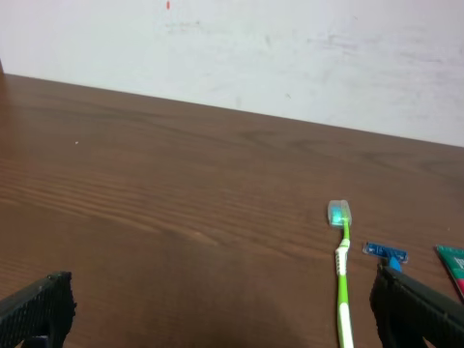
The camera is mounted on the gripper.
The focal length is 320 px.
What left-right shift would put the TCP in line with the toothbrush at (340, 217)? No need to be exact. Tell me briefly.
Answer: Estimate: 140 mm to the right.
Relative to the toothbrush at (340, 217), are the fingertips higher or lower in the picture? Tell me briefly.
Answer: The fingertips are lower in the picture.
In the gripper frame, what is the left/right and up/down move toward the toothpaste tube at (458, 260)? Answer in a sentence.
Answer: Go 246 mm to the right and 145 mm down.
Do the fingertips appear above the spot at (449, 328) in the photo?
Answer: Yes.
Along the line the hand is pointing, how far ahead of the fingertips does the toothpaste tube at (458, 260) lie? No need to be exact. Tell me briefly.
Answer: 175 mm more.
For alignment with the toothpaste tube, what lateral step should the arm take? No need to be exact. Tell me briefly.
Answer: Probably 246 mm to the right.
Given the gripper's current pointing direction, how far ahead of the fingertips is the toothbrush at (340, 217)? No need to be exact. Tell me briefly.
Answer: Around 228 mm forward.
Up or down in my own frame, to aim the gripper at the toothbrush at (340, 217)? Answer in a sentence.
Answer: To aim directly at the toothbrush at (340, 217), the end effector must shift, in its own frame, down.
